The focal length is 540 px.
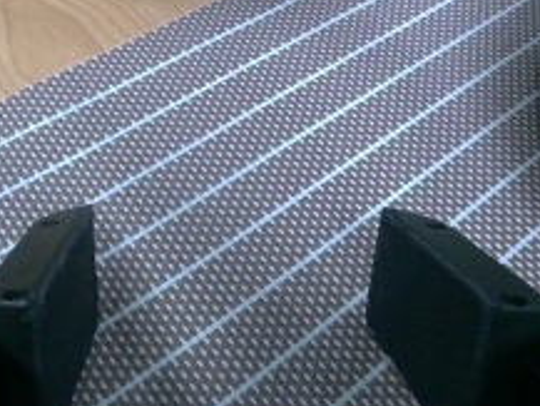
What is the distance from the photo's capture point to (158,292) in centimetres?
10.8

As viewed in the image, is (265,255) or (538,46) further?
(538,46)

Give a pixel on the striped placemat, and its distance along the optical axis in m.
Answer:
(252, 135), 0.134 m

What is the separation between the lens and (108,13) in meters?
0.148

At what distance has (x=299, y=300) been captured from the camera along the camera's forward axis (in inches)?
4.45

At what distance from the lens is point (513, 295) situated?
0.071 meters

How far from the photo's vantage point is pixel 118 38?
0.471 feet

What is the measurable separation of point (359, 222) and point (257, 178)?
25 millimetres

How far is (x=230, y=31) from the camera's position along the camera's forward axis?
15.2 cm

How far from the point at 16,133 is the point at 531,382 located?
0.112 m

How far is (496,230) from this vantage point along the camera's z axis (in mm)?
132

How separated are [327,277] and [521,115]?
74 mm

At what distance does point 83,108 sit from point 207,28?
0.143 ft

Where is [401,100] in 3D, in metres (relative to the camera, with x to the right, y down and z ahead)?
(0.033, -0.026, 0.149)

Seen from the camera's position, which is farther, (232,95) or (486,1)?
(486,1)

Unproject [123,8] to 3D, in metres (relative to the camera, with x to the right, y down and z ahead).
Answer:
(-0.042, -0.055, 0.150)

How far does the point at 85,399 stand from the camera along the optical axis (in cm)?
9.4

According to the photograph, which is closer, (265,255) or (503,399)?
(503,399)
